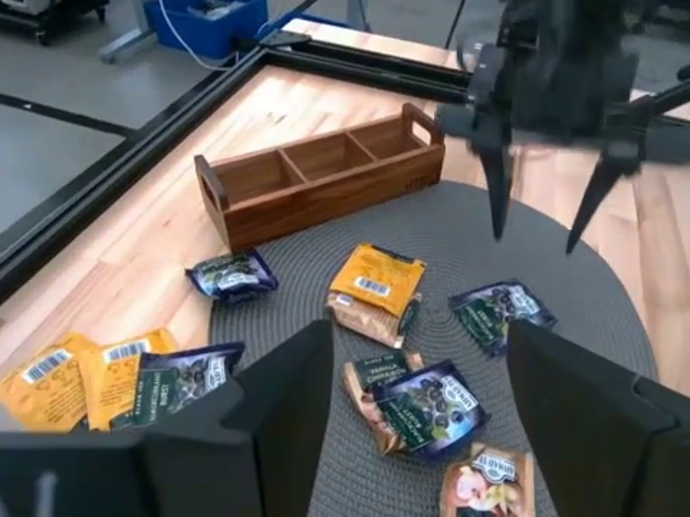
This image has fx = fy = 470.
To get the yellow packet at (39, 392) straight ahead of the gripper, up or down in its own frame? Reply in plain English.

In the end effector's frame, the vertical direction toward the yellow packet at (39, 392) is down.

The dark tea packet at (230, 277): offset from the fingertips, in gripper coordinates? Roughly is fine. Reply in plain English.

The TCP reaches the dark tea packet at (230, 277) after a tool-frame translation of 0.13 meters left, 0.09 meters down and 0.26 meters forward.

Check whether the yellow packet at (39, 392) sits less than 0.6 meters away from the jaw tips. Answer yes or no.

Yes

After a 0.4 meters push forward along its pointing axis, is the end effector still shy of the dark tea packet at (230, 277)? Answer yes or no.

No

